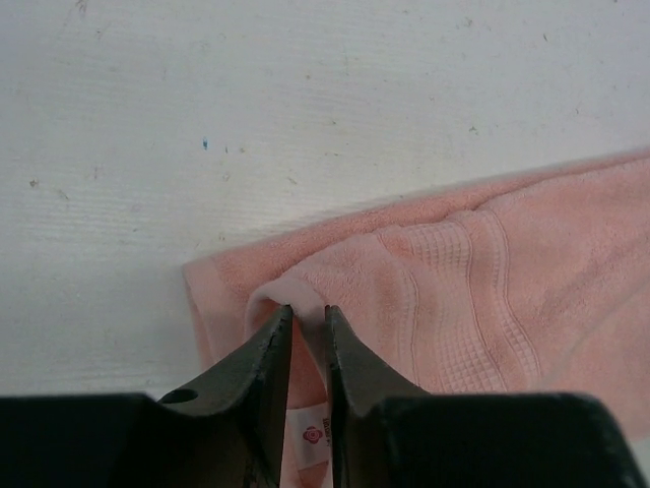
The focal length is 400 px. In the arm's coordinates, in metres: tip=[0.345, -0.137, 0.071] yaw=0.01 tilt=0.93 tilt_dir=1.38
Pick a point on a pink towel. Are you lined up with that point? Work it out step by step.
Pink towel: at (506, 284)
Going straight down, the gripper lands at: (302, 309)
Offset right in the image ≈ 0.117 m
Offset up in the image ≈ 0.008 m
Image right, in the arm's axes = (cos(yaw), sin(yaw)) = (cos(0.01), sin(0.01)) = (1.000, 0.010)
Image up, in the arm's axes = (-sin(yaw), cos(yaw)) = (-0.010, 1.000)
Move = offset right · image right + offset up · image up = 0.117 · (1.000, 0.010) + 0.008 · (-0.010, 1.000) = (0.117, 0.009) m
Target = tip + move = (0.345, -0.137) + (0.117, 0.009) = (0.462, -0.128) m
Distance to move = √(0.117² + 0.009²) = 0.117 m
Lined up (within 0.02 m)? 0.117 ≥ 0.02, so no
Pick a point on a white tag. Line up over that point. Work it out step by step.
White tag: at (310, 429)
Going straight down, the gripper lands at: (302, 309)
Offset right in the image ≈ 0.009 m
Offset up in the image ≈ -0.059 m
Image right, in the arm's axes = (cos(yaw), sin(yaw)) = (cos(0.01), sin(0.01)) = (1.000, 0.010)
Image up, in the arm's axes = (-sin(yaw), cos(yaw)) = (-0.010, 1.000)
Move = offset right · image right + offset up · image up = 0.009 · (1.000, 0.010) + (-0.059) · (-0.010, 1.000) = (0.010, -0.059) m
Target = tip + move = (0.345, -0.137) + (0.010, -0.059) = (0.355, -0.196) m
Distance to move = √(0.010² + (-0.059)²) = 0.060 m
Lined up already (within 0.02 m)? 0.060 ≥ 0.02, so no
